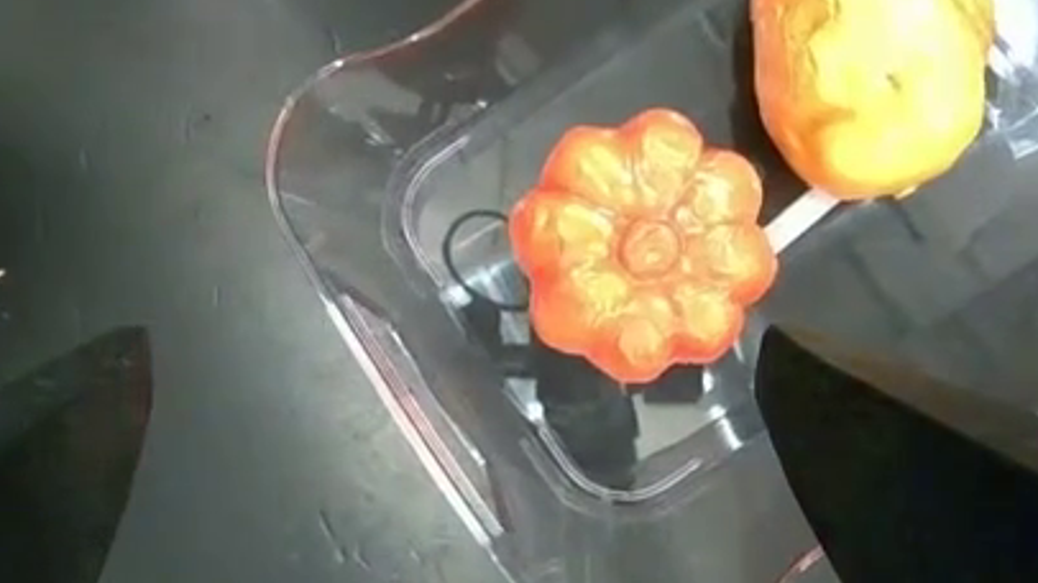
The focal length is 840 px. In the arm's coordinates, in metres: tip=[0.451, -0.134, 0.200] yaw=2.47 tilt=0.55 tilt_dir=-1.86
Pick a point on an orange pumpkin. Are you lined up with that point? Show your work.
Orange pumpkin: pixel (637, 241)
Going straight down, the gripper lands at: (550, 365)
Gap right in the image ≈ 0.028 m
Gap up in the image ≈ 0.035 m
Image right, in the arm's axes = (cos(yaw), sin(yaw)) = (cos(2.47), sin(2.47)) = (-0.783, 0.622)
Image up, in the arm's axes = (-sin(yaw), cos(yaw)) = (-0.622, -0.783)
Move = gap right × image right + gap up × image up = 0.028 × (-0.783, 0.622) + 0.035 × (-0.622, -0.783) = (-0.044, -0.010) m
New position = tip + move = (0.451, -0.134) + (-0.044, -0.010) = (0.407, -0.144) m
Distance to move = √((-0.044)² + (-0.010)²) = 0.045 m
Lined up (within 0.02 m)? 0.045 ≥ 0.02, so no
